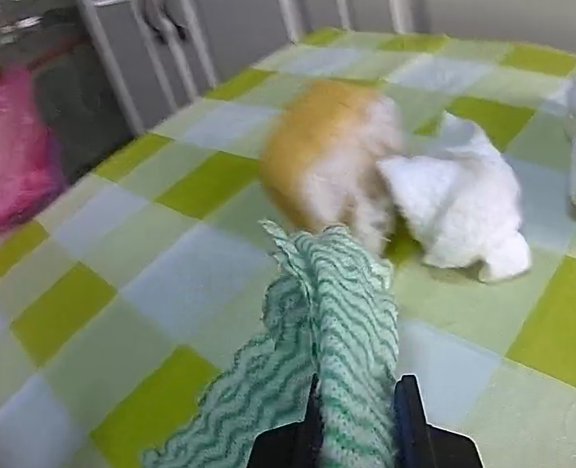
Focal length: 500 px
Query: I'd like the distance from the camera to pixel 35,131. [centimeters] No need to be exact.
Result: 37 cm.
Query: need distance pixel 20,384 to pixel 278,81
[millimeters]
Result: 294 mm.
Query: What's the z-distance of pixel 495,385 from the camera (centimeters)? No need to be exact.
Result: 15 cm.
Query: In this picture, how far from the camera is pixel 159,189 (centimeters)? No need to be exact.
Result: 31 cm.
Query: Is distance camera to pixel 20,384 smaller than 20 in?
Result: Yes.
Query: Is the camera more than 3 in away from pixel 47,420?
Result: Yes.
